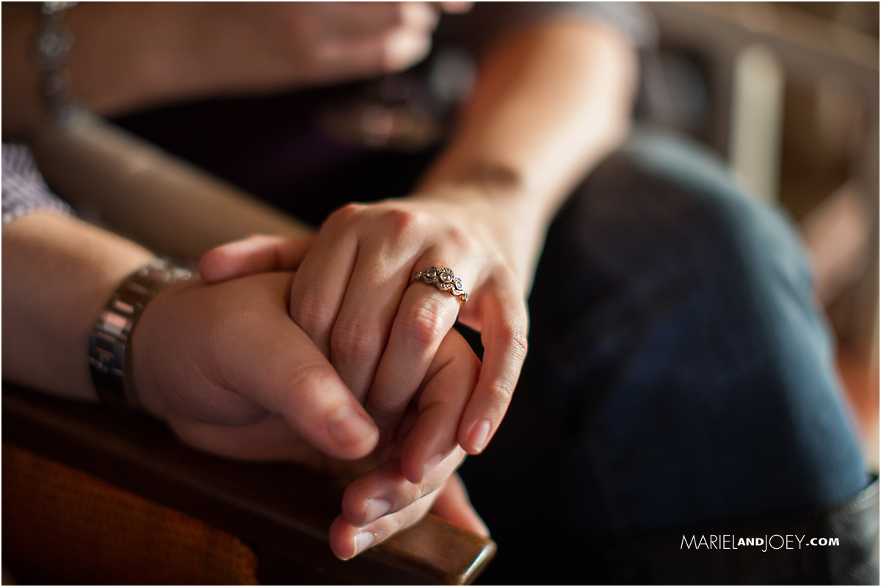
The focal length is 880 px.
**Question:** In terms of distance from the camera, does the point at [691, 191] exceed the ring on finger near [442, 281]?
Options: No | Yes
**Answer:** Yes

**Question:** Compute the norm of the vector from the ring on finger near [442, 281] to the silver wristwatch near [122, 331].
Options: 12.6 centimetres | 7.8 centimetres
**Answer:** 12.6 centimetres

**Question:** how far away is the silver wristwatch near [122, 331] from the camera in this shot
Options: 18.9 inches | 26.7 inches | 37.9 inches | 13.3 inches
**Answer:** 13.3 inches

